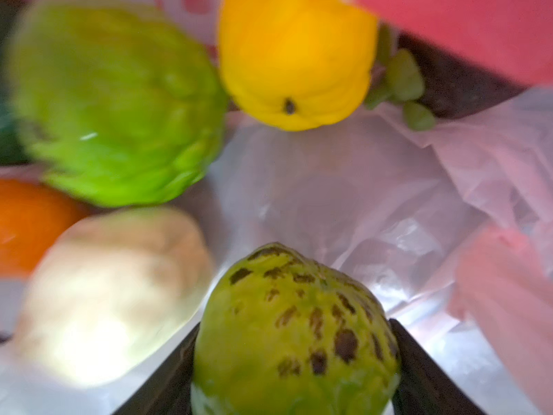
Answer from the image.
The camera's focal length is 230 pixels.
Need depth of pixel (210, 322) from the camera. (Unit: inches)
3.0
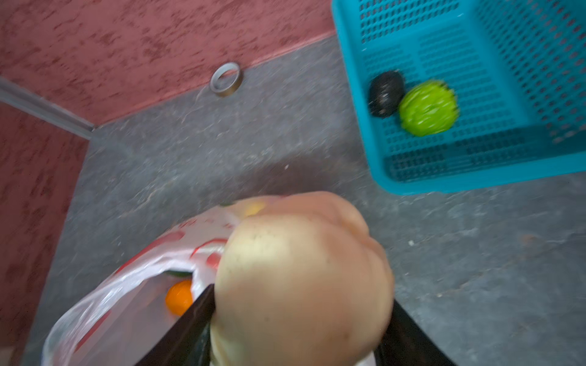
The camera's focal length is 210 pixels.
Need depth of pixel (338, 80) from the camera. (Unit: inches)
16.7
